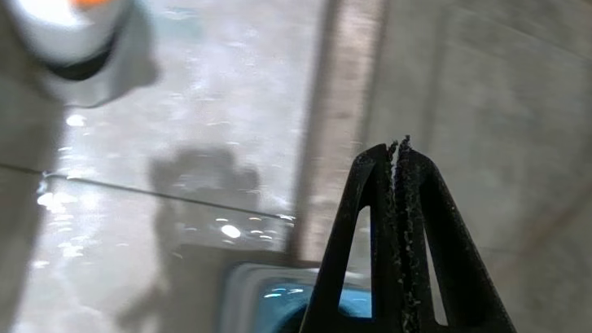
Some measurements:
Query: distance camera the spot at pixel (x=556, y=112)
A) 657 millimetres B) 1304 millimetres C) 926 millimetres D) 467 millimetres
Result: A) 657 millimetres
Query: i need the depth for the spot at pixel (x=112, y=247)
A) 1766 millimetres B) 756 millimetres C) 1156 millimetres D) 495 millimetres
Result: D) 495 millimetres
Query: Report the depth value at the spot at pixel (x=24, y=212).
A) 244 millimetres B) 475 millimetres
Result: B) 475 millimetres
